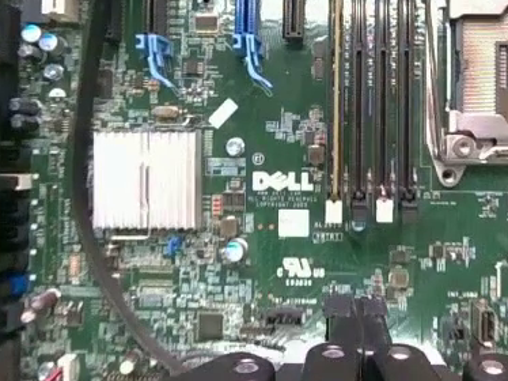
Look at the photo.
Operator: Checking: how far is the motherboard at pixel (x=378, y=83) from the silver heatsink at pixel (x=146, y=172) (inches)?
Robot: Approximately 4.2 in.
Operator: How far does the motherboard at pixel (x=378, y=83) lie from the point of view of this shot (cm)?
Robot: Roughly 23.4 cm from the viewpoint.
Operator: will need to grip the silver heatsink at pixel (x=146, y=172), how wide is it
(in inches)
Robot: roughly 1.9 in
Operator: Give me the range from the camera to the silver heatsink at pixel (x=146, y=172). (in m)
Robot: It's about 0.231 m away.
